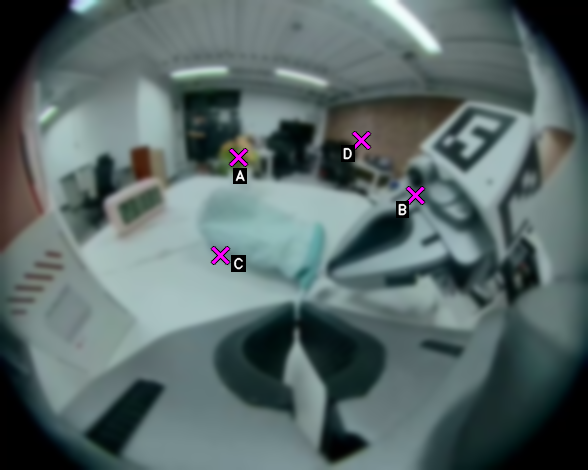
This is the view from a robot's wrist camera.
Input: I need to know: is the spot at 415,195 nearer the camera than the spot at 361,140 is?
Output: Yes.
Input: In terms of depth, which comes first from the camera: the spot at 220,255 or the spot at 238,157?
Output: spot at 220,255
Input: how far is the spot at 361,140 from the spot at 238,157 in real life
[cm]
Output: 372
